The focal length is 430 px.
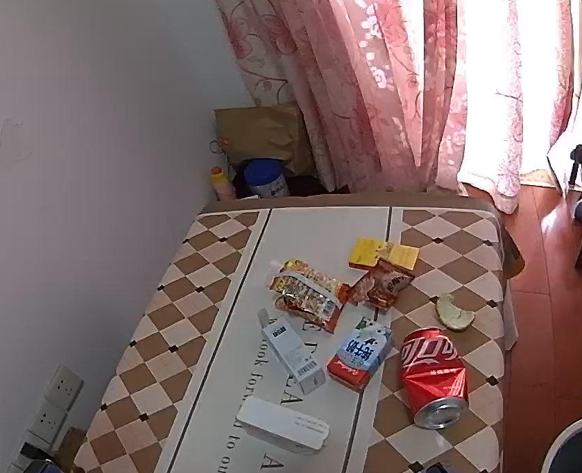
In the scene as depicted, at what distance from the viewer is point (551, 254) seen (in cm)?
112.6

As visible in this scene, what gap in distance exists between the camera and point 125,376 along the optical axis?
61.0 cm

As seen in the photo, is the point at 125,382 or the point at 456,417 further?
the point at 125,382

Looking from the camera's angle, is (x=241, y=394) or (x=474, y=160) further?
(x=474, y=160)

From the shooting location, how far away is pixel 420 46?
107.8cm

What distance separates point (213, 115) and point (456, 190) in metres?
0.867

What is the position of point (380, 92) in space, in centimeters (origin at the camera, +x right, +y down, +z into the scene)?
(25.2, -41.1, 113.7)

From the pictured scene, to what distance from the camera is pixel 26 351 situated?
0.771m

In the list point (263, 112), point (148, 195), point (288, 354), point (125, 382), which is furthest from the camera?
point (263, 112)

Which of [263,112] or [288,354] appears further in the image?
[263,112]

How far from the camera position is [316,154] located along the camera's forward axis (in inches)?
57.09

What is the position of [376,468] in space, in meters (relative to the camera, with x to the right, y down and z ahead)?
(0.103, 0.254, 0.424)

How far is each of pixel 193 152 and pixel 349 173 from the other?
0.513m

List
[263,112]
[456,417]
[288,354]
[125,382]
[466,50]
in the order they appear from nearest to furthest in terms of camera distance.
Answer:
[456,417], [288,354], [125,382], [466,50], [263,112]

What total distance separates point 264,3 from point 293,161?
0.564 metres

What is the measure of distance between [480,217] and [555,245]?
68.6 centimetres

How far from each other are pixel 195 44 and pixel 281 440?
4.269 ft

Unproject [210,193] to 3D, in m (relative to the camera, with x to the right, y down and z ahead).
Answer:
(-0.274, -0.153, 1.472)

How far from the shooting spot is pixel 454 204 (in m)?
0.714

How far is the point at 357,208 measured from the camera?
76.1 cm

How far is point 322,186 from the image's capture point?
61.50 inches

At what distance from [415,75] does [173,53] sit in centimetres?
74.6

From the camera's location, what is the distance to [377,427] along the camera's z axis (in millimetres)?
462
